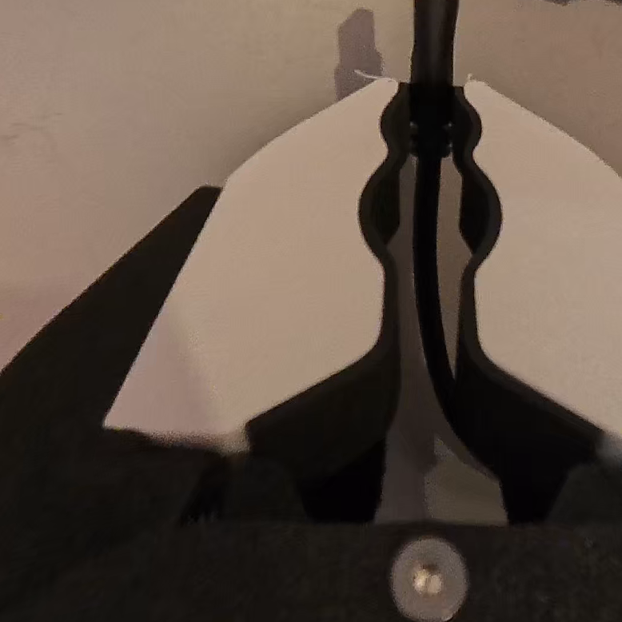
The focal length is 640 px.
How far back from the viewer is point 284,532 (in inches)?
2.36

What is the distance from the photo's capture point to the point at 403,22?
0.156 meters

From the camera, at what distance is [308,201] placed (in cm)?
9.3

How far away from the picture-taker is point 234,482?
67 mm
